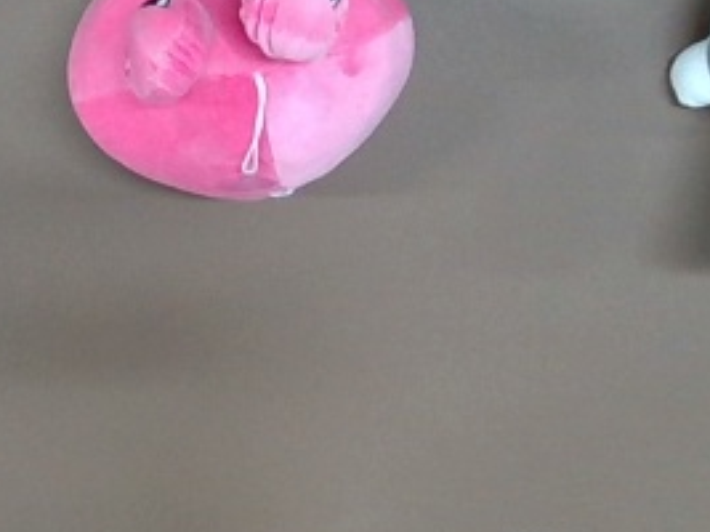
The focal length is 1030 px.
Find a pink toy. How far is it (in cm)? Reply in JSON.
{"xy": [243, 54], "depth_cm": 49.5}
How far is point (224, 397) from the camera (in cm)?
69.1
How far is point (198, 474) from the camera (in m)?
0.70
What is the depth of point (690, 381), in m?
0.68
